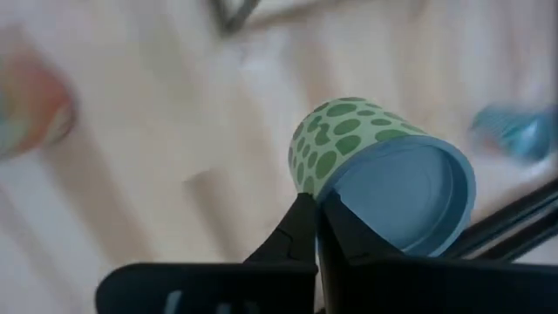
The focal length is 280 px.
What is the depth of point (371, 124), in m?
0.110
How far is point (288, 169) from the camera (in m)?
0.282
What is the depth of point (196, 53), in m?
0.231
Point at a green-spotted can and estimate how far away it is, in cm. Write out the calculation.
Location: (399, 174)
Edges: (299, 125), (467, 220)
Size in pixels = sqrt((467 - 299)^2 + (220 - 125)^2) = 193 px
True size ≈ 8.5 cm
Depth = focal length * true size / size in pixels = 280 * 8.5 / 193 = 12.3 cm
